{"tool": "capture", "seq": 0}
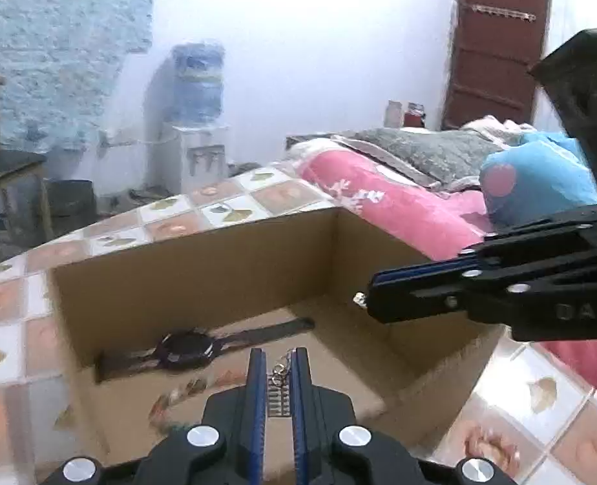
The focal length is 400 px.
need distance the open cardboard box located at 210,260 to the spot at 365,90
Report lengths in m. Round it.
2.37 m.

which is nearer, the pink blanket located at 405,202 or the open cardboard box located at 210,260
The open cardboard box.

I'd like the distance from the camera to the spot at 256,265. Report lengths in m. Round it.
0.38 m.

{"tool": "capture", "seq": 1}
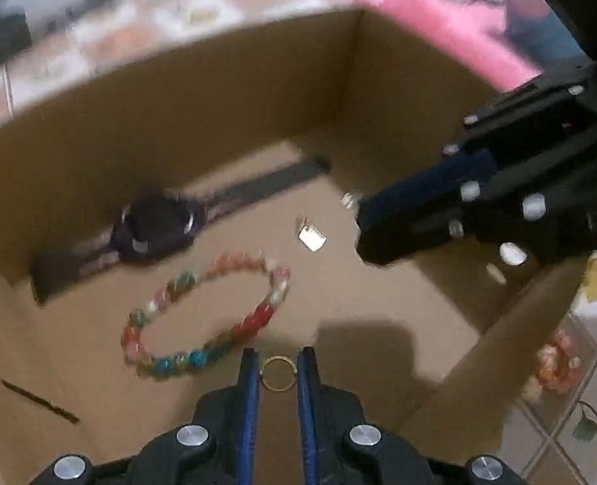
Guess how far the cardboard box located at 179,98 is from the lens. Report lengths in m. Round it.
0.21 m.

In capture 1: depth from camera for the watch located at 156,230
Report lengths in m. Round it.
0.23 m.

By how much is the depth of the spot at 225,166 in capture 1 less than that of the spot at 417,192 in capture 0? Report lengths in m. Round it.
0.41 m.

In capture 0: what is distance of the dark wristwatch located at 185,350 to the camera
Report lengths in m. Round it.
0.34 m.

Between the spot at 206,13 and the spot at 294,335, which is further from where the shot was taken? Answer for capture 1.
The spot at 206,13.

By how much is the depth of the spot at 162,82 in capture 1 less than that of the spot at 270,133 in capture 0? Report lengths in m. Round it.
1.98 m.

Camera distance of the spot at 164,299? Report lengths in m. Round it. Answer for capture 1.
0.22 m.

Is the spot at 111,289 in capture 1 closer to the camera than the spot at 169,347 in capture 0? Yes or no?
Yes.

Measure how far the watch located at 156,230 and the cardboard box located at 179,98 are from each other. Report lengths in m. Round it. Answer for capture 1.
0.08 m.

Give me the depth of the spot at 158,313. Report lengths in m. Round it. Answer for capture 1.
0.21 m.

